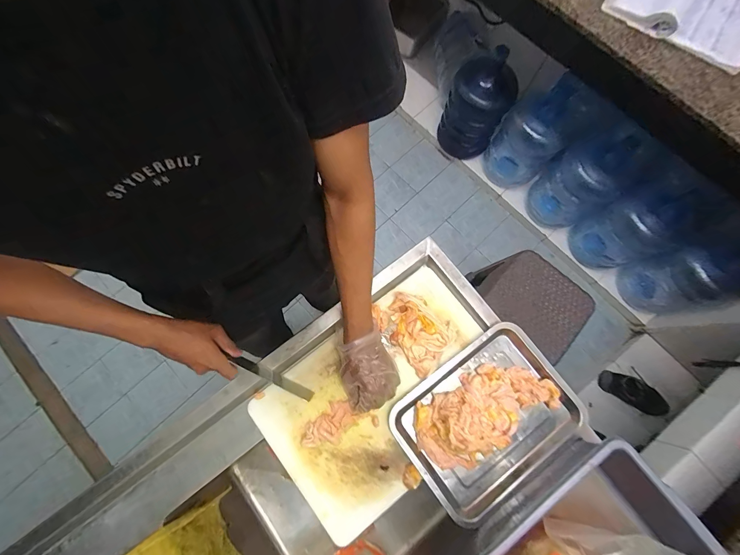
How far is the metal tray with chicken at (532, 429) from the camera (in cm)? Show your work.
Endpoints: (421, 478), (554, 368)
True span ~ 30.7 cm
Apparent span = sqrt((554 - 421)**2 + (478 - 368)**2) = 173 px
Focal length ~ 320 px
Depth = focal length * true span / apparent span = 320 * 30.7 / 173 = 56.8 cm
